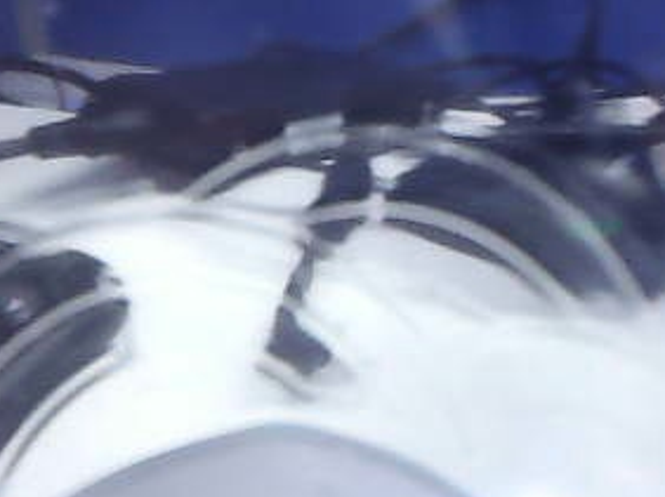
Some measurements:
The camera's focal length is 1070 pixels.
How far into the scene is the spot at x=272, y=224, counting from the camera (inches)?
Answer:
14.6 in
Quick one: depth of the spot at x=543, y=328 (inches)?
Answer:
12.7 in
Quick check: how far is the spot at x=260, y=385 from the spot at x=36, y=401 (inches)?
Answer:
2.3 in
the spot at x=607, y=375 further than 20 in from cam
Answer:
no
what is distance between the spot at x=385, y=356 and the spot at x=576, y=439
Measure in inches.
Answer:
2.3 in
